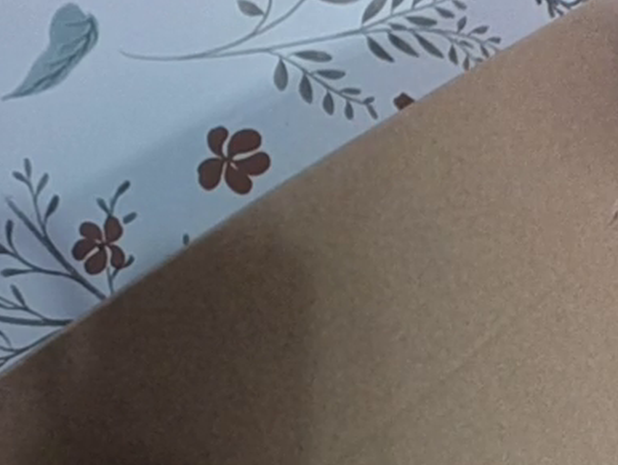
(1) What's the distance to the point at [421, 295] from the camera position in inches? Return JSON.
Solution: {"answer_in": 4.1}
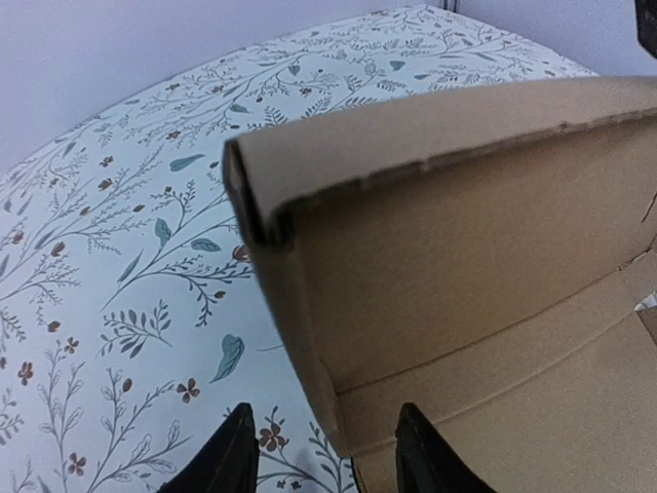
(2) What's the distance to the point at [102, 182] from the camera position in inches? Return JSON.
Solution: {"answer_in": 10.8}
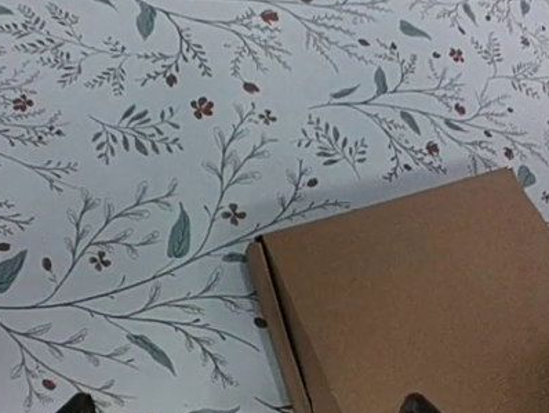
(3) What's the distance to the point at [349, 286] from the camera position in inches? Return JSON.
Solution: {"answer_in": 9.6}
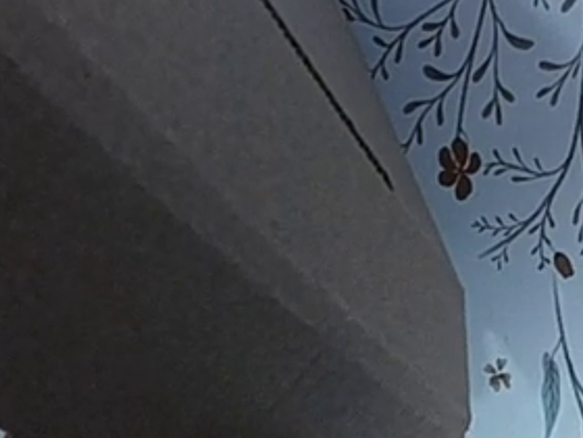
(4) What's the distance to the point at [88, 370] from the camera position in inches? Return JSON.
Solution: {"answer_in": 3.0}
